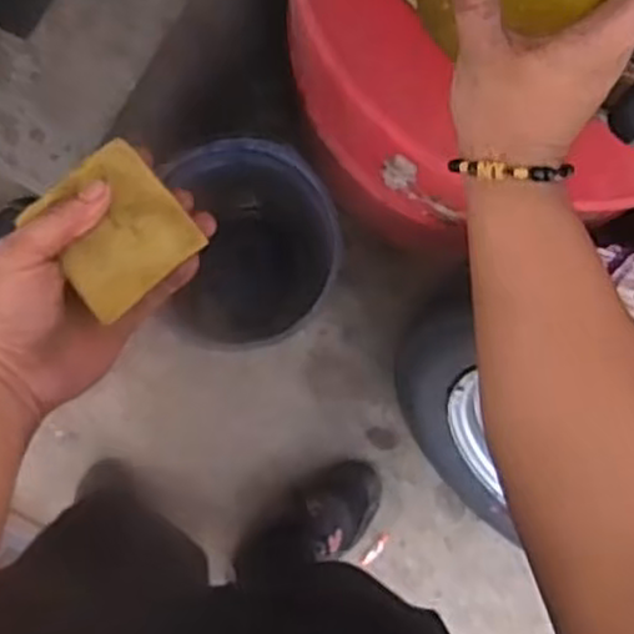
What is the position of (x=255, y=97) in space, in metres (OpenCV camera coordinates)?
(-0.099, -0.354, 1.441)

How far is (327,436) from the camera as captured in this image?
1.410 m

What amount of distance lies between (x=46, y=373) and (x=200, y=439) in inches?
37.56

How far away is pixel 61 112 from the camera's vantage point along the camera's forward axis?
94.1 centimetres

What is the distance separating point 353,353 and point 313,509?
24.7 cm

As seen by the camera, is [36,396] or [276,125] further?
[276,125]

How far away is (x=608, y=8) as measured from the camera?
410 millimetres

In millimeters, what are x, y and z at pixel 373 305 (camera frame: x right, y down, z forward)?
(96, -20, 1493)

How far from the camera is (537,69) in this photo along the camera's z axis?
0.422 meters

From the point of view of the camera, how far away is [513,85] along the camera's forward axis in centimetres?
42.8

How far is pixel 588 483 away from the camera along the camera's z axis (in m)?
0.393

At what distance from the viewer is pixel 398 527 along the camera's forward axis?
55.67 inches

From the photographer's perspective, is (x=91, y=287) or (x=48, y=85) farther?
(x=48, y=85)

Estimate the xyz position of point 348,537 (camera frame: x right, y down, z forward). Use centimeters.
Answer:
(4.9, 33.9, 136.3)

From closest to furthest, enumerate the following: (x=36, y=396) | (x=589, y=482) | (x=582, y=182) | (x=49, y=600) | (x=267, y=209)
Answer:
(x=589, y=482), (x=36, y=396), (x=49, y=600), (x=582, y=182), (x=267, y=209)

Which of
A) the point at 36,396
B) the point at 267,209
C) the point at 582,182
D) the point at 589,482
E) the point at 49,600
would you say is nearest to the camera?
the point at 589,482

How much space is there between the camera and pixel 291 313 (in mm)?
1385

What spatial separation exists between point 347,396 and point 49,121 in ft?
2.136

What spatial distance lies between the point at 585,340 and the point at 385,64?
455 millimetres

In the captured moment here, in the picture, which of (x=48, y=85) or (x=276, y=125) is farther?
(x=276, y=125)

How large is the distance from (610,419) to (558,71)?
167 mm

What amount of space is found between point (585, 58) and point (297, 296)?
0.976 meters

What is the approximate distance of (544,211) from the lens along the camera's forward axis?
0.441 m
